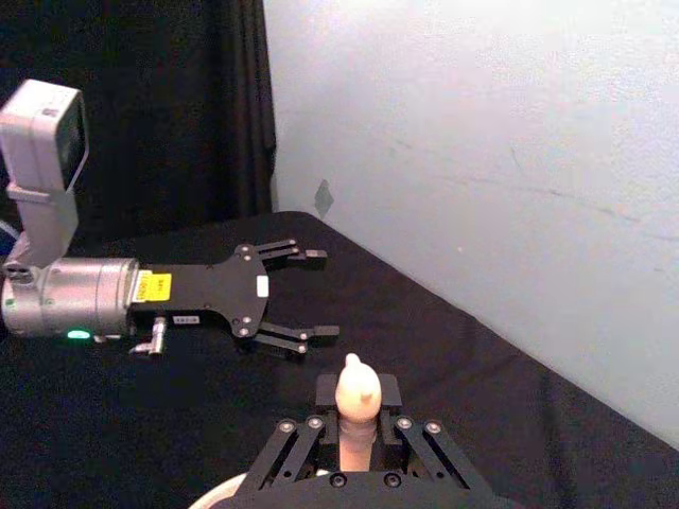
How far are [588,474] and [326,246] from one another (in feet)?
1.54

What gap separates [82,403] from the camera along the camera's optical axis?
37.2cm

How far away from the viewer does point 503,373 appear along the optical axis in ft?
1.38

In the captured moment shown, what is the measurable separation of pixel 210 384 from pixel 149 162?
1.946 feet

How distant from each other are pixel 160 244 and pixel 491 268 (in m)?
0.53

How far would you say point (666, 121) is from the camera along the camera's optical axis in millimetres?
309

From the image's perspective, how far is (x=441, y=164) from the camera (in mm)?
510

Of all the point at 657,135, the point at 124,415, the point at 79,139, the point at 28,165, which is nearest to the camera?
the point at 28,165

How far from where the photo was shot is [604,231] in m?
0.36

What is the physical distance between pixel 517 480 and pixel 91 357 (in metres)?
0.41

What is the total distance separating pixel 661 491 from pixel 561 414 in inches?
3.24

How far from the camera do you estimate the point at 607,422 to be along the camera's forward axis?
14.49 inches

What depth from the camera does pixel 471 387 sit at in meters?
0.40

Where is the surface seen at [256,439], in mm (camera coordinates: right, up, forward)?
(-68, -154, 347)

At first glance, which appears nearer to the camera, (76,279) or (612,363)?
(76,279)

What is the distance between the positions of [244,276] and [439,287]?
12.70 inches

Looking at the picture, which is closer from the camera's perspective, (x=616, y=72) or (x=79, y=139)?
(x=79, y=139)

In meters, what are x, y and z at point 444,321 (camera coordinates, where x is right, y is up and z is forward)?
(0.129, -0.081, 0.503)

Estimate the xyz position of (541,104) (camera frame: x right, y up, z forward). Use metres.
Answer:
(0.190, 0.141, 0.387)

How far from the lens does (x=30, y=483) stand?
30.1 cm

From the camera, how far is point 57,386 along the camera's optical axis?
38.9cm

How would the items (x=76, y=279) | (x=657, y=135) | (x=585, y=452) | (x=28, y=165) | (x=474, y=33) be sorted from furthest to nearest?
(x=474, y=33) → (x=585, y=452) → (x=657, y=135) → (x=76, y=279) → (x=28, y=165)

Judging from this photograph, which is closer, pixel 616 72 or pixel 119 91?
pixel 616 72
